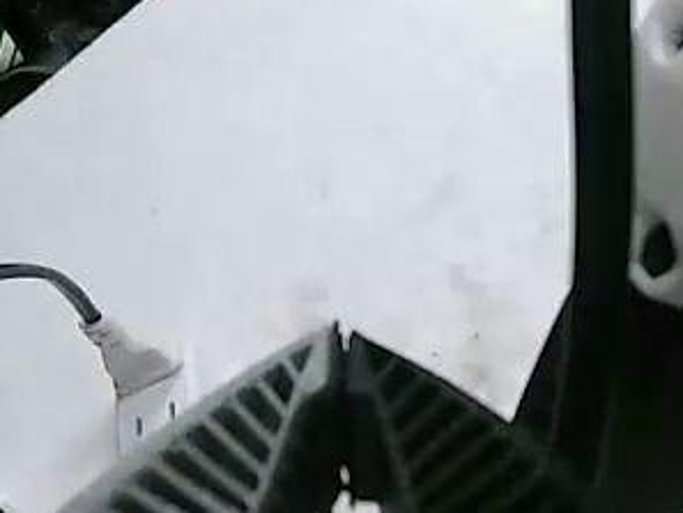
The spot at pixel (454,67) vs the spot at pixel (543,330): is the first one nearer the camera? no
